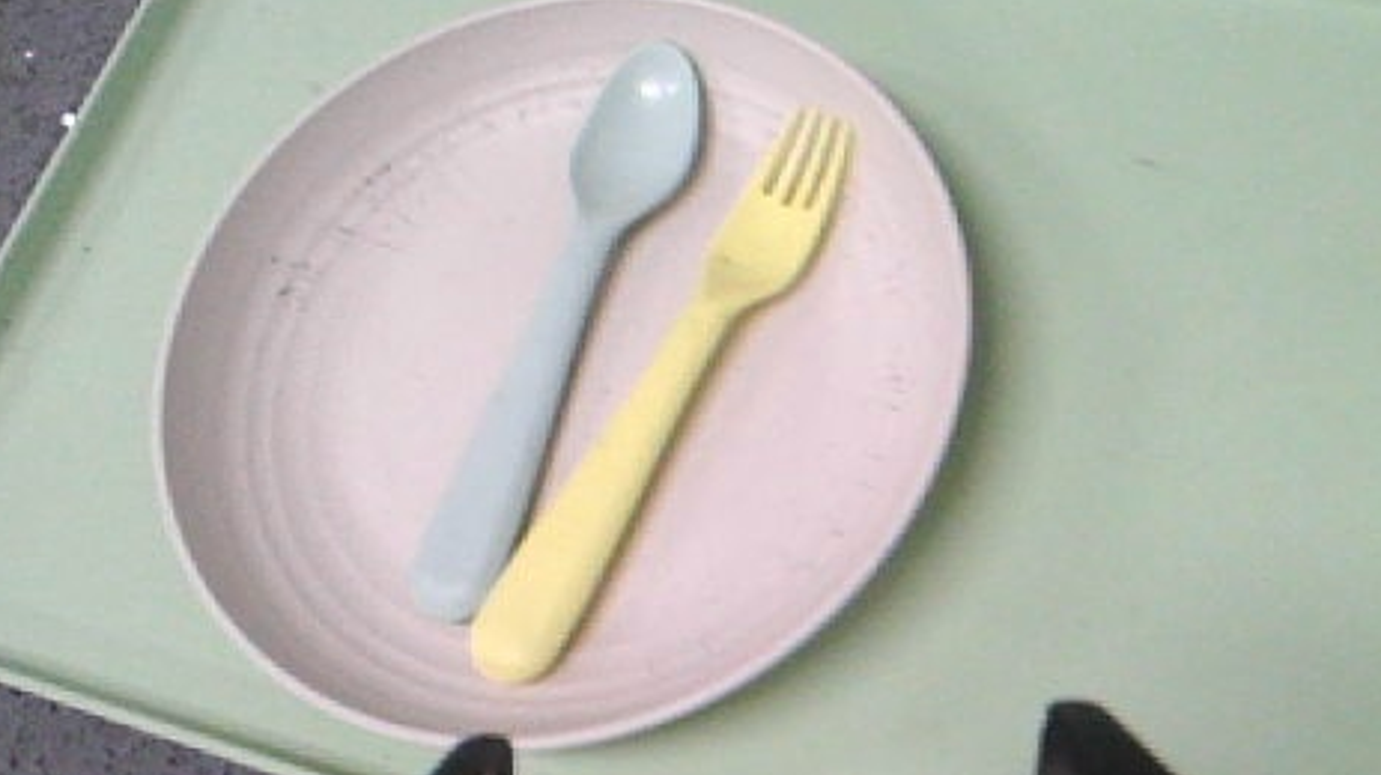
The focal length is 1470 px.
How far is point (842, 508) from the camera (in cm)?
34.2
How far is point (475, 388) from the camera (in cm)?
37.3
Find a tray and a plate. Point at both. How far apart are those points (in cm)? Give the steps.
Tray: at (1251, 344), depth ≈ 34.4 cm
Plate: at (803, 496), depth ≈ 34.7 cm
Offset in the image plane ≈ 11.0 cm
Depth offset = 34.7 - 34.4 = 0.3 cm
Total distance = √(offset in the image plane² + depth offset²) = √(11.0² + 0.3²) = 11.0 cm
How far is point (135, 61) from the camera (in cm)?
43.6
